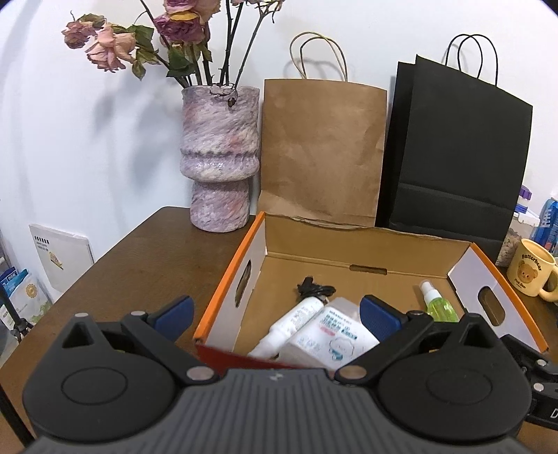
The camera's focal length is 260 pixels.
Estimate depth: the open cardboard box near (363, 250).
a) 28 in
b) 54 in
c) 107 in
d) 14 in
d
Tell me how far into the scene the brown paper bag near (321, 150) sits, measured from the camera.
a) 16 in
b) 34 in
a
How much farther away does the black paper bag near (453, 157) sit than the white packet near (331, 334)?
a) 6 in
b) 5 in
b
Of the green spray bottle near (438, 306) and the purple vase near (220, 157), which one is farther from the camera?
a) the green spray bottle
b) the purple vase
b
Find the depth of the white bottle near (289, 327).
a) 6 in
b) 14 in
c) 9 in
c
Guess how far the spot at (494, 238) is from the lens.
a) 21 in
b) 14 in
b
Give me the depth of the spot at (343, 285).
a) 7 in
b) 13 in
b
From the camera's point of view, is the spot at (68, 300) or the spot at (381, 33) farther away?
a) the spot at (68, 300)
b) the spot at (381, 33)
b
